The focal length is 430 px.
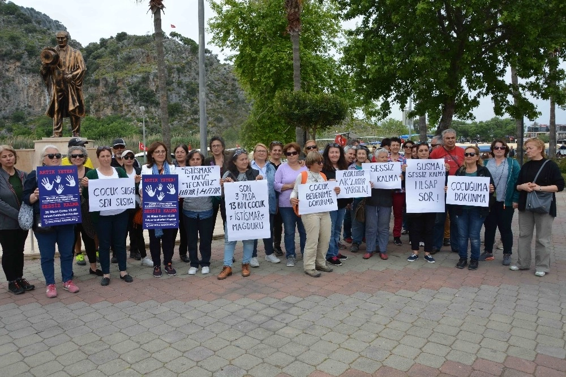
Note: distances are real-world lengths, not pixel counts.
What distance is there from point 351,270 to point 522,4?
925 centimetres

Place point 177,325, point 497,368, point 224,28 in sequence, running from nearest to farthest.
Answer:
point 497,368 < point 177,325 < point 224,28

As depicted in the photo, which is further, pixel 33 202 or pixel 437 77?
pixel 437 77

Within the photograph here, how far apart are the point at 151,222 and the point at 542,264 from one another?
19.0 ft

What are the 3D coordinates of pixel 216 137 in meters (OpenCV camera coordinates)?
(-1.11, -0.84, 7.22)

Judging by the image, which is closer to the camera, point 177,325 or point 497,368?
point 497,368

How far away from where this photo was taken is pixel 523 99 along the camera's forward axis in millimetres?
13953

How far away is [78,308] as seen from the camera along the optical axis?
533 centimetres

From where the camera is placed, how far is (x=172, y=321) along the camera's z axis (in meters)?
4.90

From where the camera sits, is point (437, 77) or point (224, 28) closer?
point (437, 77)

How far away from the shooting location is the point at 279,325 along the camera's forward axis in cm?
473

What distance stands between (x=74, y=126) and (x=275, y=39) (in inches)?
606

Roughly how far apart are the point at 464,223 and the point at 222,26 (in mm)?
23006

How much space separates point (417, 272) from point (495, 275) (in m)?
1.11

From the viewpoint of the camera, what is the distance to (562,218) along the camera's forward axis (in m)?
11.2

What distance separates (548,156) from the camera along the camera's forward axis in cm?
2742

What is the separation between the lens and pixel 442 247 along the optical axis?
8258 mm

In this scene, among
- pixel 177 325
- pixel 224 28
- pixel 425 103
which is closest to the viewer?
pixel 177 325

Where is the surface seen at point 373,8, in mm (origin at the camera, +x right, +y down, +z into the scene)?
(2825, -5623, 13586)

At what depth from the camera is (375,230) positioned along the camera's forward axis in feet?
24.4

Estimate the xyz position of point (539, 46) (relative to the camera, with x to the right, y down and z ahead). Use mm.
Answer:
(7140, -3944, 12078)

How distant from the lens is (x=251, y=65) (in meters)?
26.6

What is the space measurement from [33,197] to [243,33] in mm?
22853
